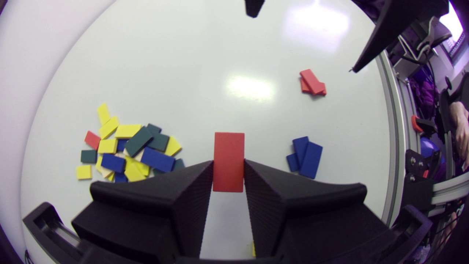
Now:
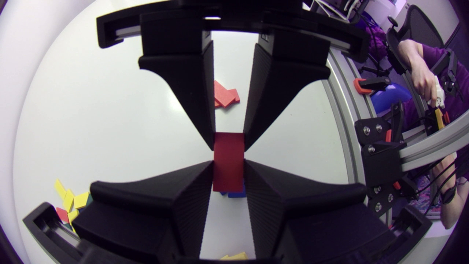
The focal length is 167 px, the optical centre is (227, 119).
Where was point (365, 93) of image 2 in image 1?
[417, 130]
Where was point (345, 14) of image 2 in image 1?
[417, 55]
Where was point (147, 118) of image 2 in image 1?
[238, 78]
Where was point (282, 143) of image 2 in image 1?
[350, 144]
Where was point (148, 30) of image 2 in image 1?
moved
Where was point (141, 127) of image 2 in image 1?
[230, 84]
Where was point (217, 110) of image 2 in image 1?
[303, 95]
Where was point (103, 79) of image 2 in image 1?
[195, 30]
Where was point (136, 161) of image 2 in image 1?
[215, 112]
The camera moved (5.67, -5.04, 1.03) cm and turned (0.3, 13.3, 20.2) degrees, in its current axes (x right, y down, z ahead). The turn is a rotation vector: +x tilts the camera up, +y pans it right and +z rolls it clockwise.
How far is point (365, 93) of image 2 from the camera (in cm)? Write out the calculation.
In image 1: (417, 130)
Lens distortion: too large to triangulate
Depth by eye ≈ 21.4 cm
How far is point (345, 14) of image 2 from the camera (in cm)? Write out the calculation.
In image 1: (417, 55)
Lens distortion: too large to triangulate
Depth by eye ≈ 20.0 cm
